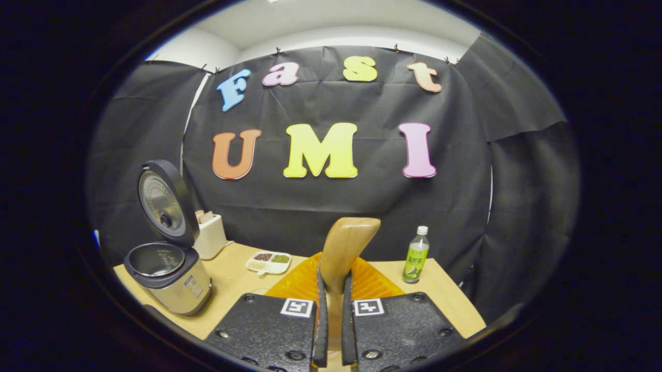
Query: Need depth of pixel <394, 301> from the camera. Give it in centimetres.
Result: approx. 5.7cm
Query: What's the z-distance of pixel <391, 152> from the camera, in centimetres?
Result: approx. 75.5cm
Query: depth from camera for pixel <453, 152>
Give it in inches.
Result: approx. 27.3in
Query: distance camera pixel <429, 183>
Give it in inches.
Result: approx. 28.7in
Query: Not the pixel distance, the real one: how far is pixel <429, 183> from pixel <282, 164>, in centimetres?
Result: approx. 73.2cm
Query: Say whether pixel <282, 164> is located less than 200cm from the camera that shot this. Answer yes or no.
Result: yes
